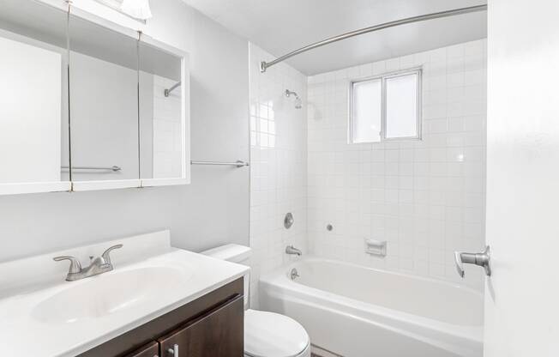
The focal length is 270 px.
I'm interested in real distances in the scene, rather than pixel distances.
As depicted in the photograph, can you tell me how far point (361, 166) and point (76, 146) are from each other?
2.25m

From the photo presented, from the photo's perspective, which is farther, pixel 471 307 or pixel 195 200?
pixel 471 307

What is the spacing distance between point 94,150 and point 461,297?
2.68 meters

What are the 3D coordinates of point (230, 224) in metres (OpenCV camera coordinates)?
(-0.36, 0.34, 1.98)

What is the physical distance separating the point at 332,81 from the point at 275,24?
41.6 inches

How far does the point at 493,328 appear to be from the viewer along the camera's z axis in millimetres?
638

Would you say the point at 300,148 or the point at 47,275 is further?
the point at 300,148

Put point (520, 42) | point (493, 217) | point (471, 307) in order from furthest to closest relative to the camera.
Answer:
1. point (471, 307)
2. point (493, 217)
3. point (520, 42)

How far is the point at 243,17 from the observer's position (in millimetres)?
1835

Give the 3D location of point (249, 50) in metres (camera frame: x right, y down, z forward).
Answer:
(-0.24, -1.02, 2.16)

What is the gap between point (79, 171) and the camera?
1.13 meters

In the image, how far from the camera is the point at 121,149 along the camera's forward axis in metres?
1.29

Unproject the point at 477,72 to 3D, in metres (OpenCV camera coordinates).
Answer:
(1.56, -0.84, 2.13)

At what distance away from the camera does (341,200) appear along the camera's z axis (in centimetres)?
278

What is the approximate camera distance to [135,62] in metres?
1.33

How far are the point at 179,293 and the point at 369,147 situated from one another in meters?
2.18

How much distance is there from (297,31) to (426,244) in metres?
2.07

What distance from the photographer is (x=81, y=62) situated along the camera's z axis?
1.15 metres

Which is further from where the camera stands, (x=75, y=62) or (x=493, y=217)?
(x=75, y=62)

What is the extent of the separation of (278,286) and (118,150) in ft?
4.95

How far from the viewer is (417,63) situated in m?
2.38

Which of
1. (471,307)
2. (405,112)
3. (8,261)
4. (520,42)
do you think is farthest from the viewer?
(405,112)

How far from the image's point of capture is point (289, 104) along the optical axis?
265cm
